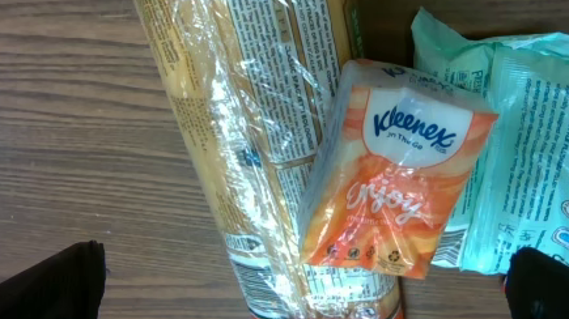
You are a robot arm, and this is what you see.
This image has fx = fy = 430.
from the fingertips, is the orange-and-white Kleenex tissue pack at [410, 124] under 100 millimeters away Yes.
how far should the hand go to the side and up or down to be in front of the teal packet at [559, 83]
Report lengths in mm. Right 84 millimeters and up 22 millimeters.
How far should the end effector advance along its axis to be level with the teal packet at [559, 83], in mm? 60 millimeters.
